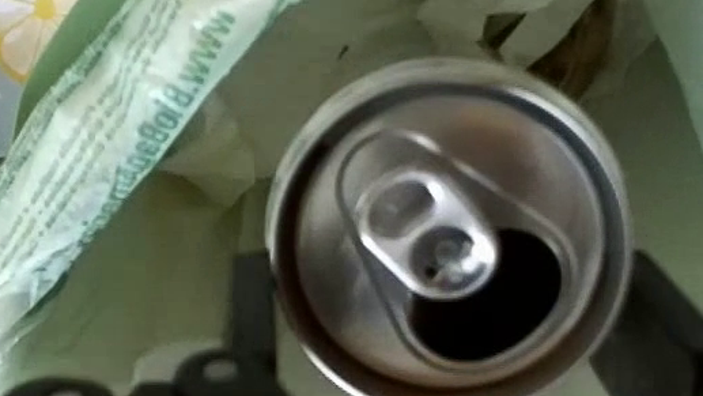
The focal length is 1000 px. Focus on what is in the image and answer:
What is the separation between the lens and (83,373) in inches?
10.27

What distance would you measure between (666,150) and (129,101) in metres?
0.20

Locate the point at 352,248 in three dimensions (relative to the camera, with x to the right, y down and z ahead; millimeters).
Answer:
(0, 8, 158)

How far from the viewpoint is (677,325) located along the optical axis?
141 millimetres

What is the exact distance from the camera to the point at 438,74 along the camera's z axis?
0.503ft

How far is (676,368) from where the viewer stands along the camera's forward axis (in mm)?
139

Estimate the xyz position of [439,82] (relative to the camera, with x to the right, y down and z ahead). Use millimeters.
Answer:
(13, -18, 154)

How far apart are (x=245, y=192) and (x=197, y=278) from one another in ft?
0.17

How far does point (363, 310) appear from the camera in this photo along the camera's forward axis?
160 millimetres

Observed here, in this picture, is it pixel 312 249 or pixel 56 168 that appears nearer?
pixel 312 249

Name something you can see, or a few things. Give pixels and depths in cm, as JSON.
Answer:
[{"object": "silver drink can", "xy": [443, 238], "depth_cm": 15.4}]

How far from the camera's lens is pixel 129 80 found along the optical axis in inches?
8.01

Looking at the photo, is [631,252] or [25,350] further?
[25,350]

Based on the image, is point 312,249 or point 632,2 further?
point 632,2

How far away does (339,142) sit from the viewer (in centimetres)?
15.7

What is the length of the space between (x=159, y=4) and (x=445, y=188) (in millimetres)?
85

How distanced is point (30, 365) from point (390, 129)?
0.14 metres

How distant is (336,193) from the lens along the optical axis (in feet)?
0.52
